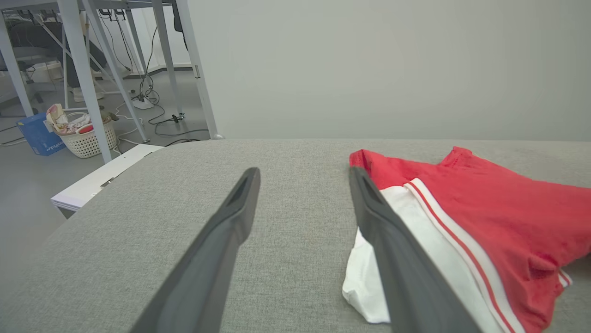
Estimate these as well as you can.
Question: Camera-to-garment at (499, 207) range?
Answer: About 0.215 m

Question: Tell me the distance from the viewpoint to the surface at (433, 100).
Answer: About 0.577 m

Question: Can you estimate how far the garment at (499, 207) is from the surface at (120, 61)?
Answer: About 2.775 m

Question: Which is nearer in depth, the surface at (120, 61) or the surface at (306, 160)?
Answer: The surface at (306, 160)

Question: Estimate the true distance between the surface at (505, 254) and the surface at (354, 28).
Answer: About 0.508 m

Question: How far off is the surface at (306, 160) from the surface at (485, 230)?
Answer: About 0.231 m

